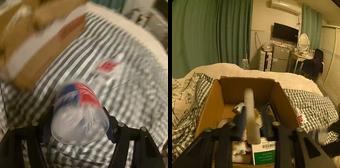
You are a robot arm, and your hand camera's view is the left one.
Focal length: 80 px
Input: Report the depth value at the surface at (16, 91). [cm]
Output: About 15.8 cm.
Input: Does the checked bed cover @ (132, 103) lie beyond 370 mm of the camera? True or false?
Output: False.
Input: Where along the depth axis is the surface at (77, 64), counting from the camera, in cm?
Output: About 20.5 cm.
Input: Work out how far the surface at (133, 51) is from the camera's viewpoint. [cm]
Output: About 23.3 cm.
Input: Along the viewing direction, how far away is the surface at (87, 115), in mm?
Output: About 72 mm.
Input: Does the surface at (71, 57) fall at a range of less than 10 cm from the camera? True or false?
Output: False.
